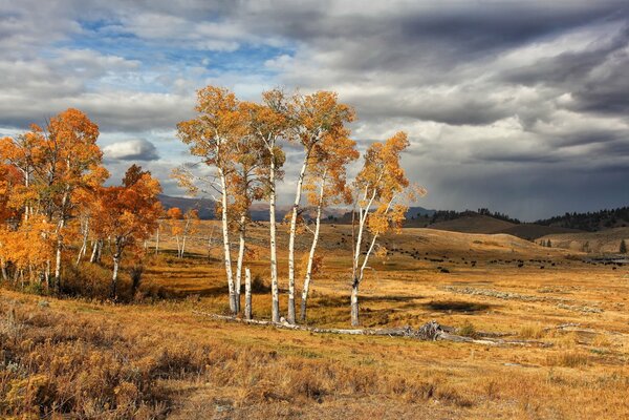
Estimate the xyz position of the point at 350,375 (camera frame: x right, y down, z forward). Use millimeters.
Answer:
(1186, 5415, 15156)

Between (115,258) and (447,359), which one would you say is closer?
(447,359)

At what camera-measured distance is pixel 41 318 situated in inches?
673

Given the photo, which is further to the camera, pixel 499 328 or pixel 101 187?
pixel 101 187

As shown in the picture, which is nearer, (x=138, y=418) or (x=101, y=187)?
(x=138, y=418)

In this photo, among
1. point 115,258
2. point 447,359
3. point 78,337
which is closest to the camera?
point 78,337

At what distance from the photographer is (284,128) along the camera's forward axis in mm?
34062

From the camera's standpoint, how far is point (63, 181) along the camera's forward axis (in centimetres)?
3772

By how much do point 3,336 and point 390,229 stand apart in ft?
97.5

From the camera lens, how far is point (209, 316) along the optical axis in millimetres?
35781

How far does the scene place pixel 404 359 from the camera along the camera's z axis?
22.6 m

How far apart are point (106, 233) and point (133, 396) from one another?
38369 mm

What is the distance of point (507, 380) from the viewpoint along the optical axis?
16891 millimetres

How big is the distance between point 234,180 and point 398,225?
44.9ft

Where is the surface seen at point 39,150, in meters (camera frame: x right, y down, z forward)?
(-23.71, -5.10, 39.81)

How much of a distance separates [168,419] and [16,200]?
35.7 meters

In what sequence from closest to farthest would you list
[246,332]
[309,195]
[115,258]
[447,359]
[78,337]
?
[78,337]
[447,359]
[246,332]
[309,195]
[115,258]

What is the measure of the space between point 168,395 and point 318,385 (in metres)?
4.38

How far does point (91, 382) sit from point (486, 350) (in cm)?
2365

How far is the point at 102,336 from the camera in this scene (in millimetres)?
16188

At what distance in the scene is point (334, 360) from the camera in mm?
19812

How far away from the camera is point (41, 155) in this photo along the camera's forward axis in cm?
4019

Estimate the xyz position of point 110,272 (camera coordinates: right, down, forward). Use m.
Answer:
(-24.46, 7.48, 55.44)
